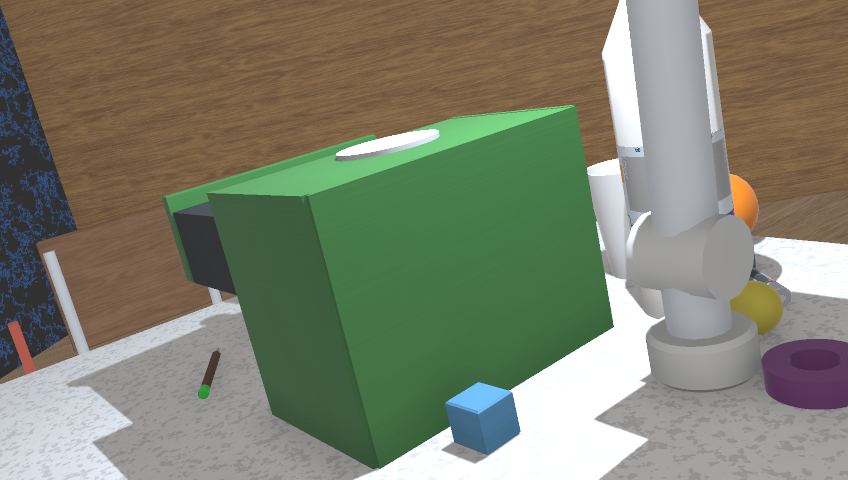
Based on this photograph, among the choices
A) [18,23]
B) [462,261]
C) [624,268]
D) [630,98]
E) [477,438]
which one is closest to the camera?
[477,438]

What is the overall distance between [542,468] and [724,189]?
292mm

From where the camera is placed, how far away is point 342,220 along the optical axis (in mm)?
502

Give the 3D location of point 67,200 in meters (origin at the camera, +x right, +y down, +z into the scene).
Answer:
(-2.103, -0.233, 4.522)

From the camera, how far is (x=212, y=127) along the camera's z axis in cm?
423.3

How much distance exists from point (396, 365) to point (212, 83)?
154.02 inches

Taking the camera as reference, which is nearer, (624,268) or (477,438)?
(477,438)

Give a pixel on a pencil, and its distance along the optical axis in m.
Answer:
[209,375], 0.758 m

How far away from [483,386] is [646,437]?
115 millimetres

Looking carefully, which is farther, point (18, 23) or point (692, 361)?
point (18, 23)

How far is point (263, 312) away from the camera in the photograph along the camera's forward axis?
599mm

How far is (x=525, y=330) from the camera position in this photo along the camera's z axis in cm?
61.1

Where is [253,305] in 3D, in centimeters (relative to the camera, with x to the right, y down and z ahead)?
(-13.6, 5.2, 61.1)

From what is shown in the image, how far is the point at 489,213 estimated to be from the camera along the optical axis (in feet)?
1.901

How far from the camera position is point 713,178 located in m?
0.519

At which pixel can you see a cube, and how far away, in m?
(483,417), 0.512 m

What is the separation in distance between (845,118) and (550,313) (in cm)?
363.5

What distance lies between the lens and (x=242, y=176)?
767 mm

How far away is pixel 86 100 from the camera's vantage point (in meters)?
4.321
